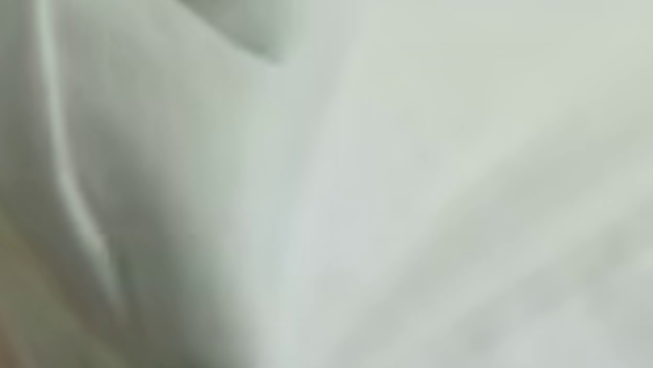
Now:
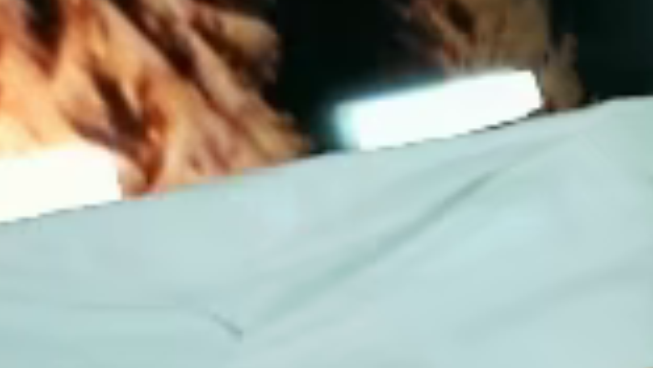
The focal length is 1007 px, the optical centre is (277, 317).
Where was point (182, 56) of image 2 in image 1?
out of view
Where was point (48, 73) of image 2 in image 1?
out of view
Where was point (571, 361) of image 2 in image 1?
out of view
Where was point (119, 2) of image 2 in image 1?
out of view
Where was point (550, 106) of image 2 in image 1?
out of view
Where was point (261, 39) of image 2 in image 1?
out of view
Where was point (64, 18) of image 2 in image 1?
out of view
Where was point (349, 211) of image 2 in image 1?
out of view
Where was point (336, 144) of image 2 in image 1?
out of view
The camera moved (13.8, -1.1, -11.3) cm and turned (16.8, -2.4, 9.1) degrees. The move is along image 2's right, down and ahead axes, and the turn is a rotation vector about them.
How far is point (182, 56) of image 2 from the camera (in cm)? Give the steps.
In image 1: out of view, so can't triangulate
Estimated depth: about 41.0 cm
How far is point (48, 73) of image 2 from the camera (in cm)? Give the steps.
In image 1: out of view, so can't triangulate
Estimated depth: about 36.9 cm
